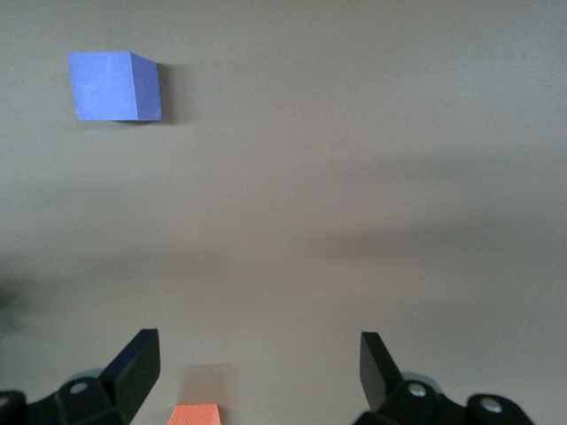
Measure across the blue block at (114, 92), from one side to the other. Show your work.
Actual span: about 6.1 cm
Edges: (114, 51), (114, 119)
Apparent span = 119 - 51 = 68 px
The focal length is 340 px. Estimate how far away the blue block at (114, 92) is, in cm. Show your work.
Depth = focal length * actual span / apparent span = 340 * 6.1 / 68 = 30.5 cm
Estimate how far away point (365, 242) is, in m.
0.415
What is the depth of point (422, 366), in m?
0.458
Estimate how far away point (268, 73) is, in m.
0.368
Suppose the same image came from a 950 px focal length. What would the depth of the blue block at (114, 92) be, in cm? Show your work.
Depth = focal length * actual span / apparent span = 950 * 6.1 / 68 = 85.2 cm
